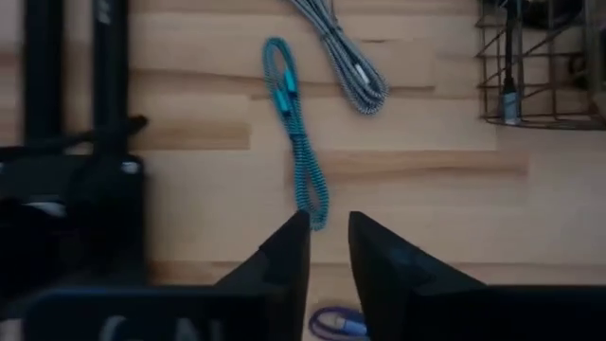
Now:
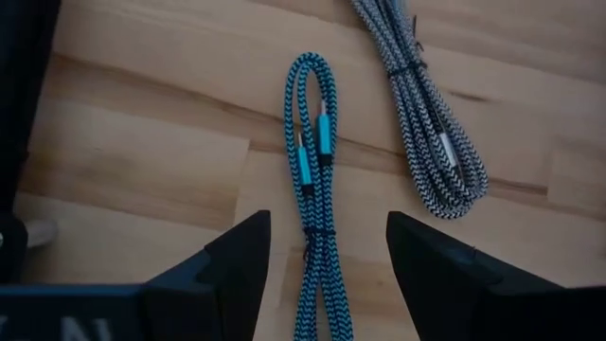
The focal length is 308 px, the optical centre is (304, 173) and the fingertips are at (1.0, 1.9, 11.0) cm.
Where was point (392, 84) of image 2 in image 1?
[324, 44]
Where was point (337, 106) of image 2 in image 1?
[295, 64]
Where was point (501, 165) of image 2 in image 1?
[404, 78]
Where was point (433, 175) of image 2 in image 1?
[359, 92]
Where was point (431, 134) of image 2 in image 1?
[351, 67]
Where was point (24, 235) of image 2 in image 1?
[142, 166]
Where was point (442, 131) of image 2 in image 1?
[356, 63]
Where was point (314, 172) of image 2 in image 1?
[288, 103]
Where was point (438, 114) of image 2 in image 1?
[353, 55]
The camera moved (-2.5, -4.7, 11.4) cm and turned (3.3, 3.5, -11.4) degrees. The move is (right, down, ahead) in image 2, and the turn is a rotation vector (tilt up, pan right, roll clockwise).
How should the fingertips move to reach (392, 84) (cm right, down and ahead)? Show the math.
Match in image 1: (324, 44)
Lens distortion: small
Without the rotation = (324, 44) rotated by (-3.3, -3.5, 11.4) degrees = (328, 69)
Parallax in x = 328 - 392 = -64 px
Pixels from centre = 328 - 304 = 24 px
Depth = (focal length * move right - pixels from centre * move ahead) / parallax = (308 * (-2.5) - 24 * 11.4) / (-64) = (-770 - 273.6) / (-64) = -1043.6 / (-64) = 16.3 cm
Right of the camera = (x - centre x) * depth / focal length = (392 - 304) * 16.3 / 308 = 4.7 cm
Down from the camera = (y - centre y) * depth / focal length = (84 - 173) * 16.3 / 308 = -4.7 cm
Offset = (right, down, depth) - fingertips = (4.7, -4.7, 16.3) - (1.0, 1.9, 11.0) = (3.7, -6.6, 5.3) cm
If I closed now, would that point be between the fingertips? no
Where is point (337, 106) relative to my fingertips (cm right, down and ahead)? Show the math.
Match in image 1: (295, 64)
Lens distortion: small
Without the rotation = (295, 64) rotated by (-3.3, -3.5, 11.4) degrees = (296, 82)
Parallax in x = 296 - 337 = -41 px
Pixels from centre = 296 - 304 = -8 px
Depth = (focal length * move right - pixels from centre * move ahead) / parallax = (308 * (-2.5) - (-8) * 11.4) / (-41) = (-770 - (-91.2)) / (-41) = -678.8 / (-41) = 16.6 cm
Right of the camera = (x - centre x) * depth / focal length = (337 - 304) * 16.6 / 308 = 1.8 cm
Down from the camera = (y - centre y) * depth / focal length = (106 - 173) * 16.6 / 308 = -3.6 cm
Offset = (right, down, depth) - fingertips = (1.8, -3.6, 16.6) - (1.0, 1.9, 11.0) = (0.8, -5.5, 5.6) cm
If I closed now, would that point be between the fingertips? no
